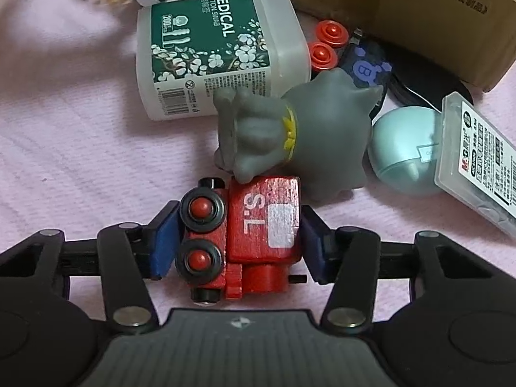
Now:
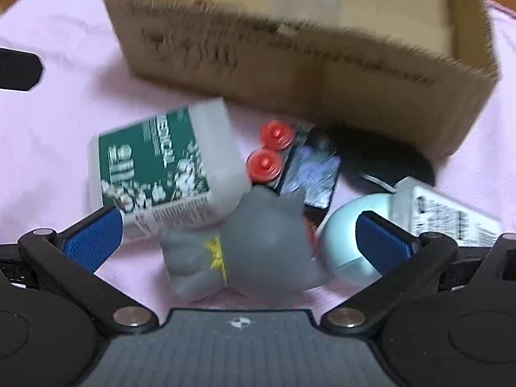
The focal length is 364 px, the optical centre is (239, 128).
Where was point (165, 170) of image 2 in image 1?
[224, 40]
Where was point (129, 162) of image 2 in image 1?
[185, 30]
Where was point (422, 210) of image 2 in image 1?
[467, 124]
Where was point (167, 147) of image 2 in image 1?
[227, 21]
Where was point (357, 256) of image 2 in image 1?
[407, 158]
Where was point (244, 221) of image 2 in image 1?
[307, 95]
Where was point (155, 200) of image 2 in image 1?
[211, 67]
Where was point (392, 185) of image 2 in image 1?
[437, 102]
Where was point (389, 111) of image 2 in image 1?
[439, 33]
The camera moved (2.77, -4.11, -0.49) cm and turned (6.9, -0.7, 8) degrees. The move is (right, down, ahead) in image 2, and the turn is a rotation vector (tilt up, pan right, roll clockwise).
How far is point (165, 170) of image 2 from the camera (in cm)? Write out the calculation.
Match in image 1: (224, 40)
Lens distortion: small
Corrected for the turn = (224, 40) rotated by (-6.9, 0.7, -8) degrees = (220, 88)
Parallax in y = 88 − 170 = -82 px
Pixels from centre = 88 − 128 = -40 px
Depth = (focal length × move down − pixels from centre × move ahead) / parallax = (364 × (-4.11) − (-40) × (-0.49)) / (-82) = (-1496.04 − 19.6) / (-82) = -1515.64 / (-82) = 18.5 cm
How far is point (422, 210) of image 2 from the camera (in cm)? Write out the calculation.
Match in image 1: (467, 124)
Lens distortion: too large to triangulate
Depth ≈ 16.5 cm
